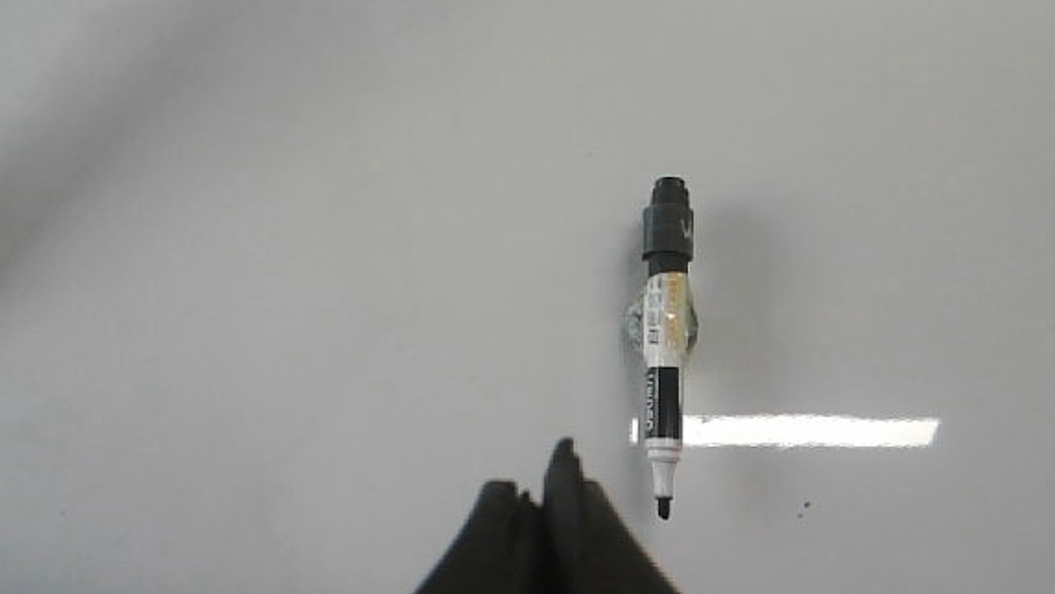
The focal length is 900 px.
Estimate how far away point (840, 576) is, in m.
0.361
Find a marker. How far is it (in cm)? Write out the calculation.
Location: (668, 320)
Endpoints: (668, 178), (668, 517)
Apparent size = 517 - 178 = 339 px
Real size ≈ 13.4 cm
Depth = focal length · real size / apparent size = 900 · 13.4 / 339 = 35.6 cm
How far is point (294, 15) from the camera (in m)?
0.410
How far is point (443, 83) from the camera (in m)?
0.403
